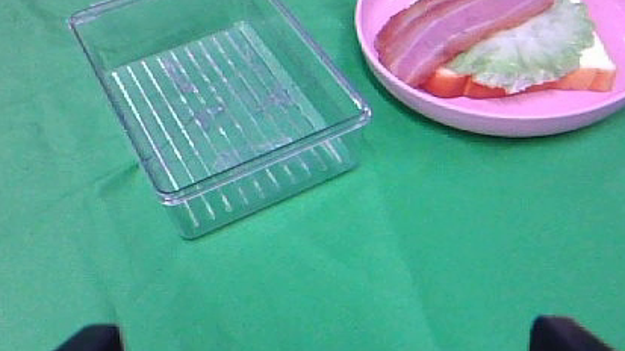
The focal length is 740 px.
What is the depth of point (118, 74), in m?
0.54
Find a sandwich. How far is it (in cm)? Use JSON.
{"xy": [509, 32], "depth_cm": 50.8}
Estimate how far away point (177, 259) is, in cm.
43.1
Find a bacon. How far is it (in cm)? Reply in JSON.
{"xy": [454, 17], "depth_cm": 51.1}
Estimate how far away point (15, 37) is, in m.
0.57
